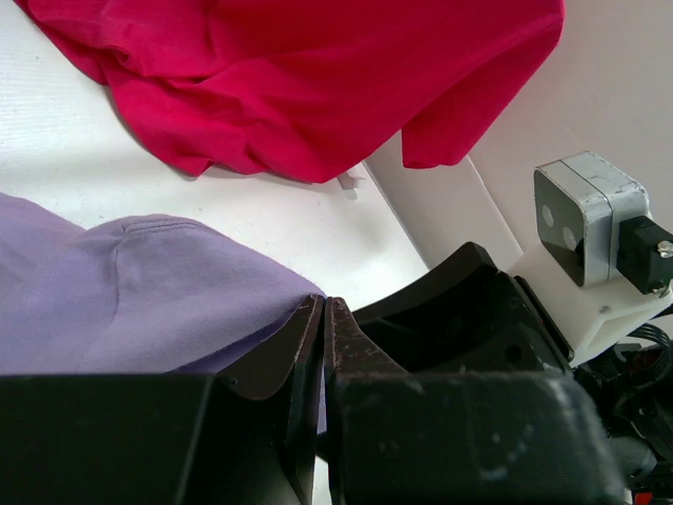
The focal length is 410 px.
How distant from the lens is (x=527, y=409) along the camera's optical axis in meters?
0.032

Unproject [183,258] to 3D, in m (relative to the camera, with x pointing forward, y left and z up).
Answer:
(0.177, 0.067, 0.000)

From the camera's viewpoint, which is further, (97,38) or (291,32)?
(291,32)

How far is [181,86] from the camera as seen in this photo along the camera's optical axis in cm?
46.1

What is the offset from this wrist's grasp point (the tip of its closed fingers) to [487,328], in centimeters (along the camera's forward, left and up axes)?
(3.2, -7.1, -1.5)

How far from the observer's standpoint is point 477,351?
162mm

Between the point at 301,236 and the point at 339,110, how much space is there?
184mm

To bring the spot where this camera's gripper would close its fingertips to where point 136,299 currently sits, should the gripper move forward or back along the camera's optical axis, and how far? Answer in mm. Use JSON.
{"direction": "forward", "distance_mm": 28}

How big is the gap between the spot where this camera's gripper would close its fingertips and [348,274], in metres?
0.420

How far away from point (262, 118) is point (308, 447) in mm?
488

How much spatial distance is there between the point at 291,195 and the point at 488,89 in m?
0.276

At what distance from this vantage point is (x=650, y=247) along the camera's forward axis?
0.447 ft

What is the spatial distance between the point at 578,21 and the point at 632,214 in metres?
0.576

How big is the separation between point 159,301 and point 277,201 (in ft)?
1.198

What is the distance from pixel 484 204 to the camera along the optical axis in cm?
70.9

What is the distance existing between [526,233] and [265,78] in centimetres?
48.2

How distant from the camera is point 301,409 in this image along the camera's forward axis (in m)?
0.085

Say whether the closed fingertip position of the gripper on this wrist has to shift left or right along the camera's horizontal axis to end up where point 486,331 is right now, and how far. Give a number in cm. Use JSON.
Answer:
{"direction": "right", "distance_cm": 7.1}

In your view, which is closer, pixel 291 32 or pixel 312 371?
pixel 312 371

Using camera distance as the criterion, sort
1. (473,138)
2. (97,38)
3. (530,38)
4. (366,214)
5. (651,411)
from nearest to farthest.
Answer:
(651,411) → (97,38) → (530,38) → (473,138) → (366,214)

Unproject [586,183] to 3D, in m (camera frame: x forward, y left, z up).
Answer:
(0.151, -0.091, 0.028)

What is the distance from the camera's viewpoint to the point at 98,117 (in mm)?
396

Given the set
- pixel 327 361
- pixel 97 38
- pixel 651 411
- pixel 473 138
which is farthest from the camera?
pixel 473 138

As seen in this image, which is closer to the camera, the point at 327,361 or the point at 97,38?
the point at 327,361

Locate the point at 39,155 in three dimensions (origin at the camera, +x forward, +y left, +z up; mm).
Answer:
(343, 253, 87)

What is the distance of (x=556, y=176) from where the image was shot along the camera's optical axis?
0.523ft

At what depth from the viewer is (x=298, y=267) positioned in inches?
19.88
